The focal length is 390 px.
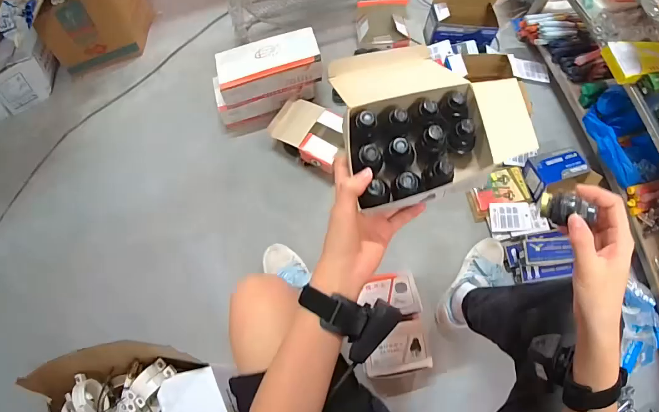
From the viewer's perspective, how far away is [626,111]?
83.0cm

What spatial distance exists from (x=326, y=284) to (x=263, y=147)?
74.5 centimetres

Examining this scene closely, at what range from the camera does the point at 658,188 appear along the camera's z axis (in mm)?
804

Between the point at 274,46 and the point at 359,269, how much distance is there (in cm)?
77.3

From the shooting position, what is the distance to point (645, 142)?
795mm

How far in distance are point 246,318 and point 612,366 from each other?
381mm

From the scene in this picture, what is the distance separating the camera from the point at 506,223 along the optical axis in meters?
0.941

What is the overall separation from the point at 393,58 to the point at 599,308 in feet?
1.172

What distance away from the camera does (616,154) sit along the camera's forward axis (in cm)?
83.4

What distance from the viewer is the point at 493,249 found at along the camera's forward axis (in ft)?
3.006

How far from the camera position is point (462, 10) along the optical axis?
1030 mm

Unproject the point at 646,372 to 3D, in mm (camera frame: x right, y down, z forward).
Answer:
(909, 532, 779)

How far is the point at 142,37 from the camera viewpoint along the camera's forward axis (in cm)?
119.4

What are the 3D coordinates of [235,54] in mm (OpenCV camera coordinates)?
(-264, -387, 938)

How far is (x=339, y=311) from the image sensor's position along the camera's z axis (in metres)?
0.345

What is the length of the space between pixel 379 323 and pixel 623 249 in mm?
240

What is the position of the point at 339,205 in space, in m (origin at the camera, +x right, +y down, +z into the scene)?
(0.009, 0.000, 0.347)
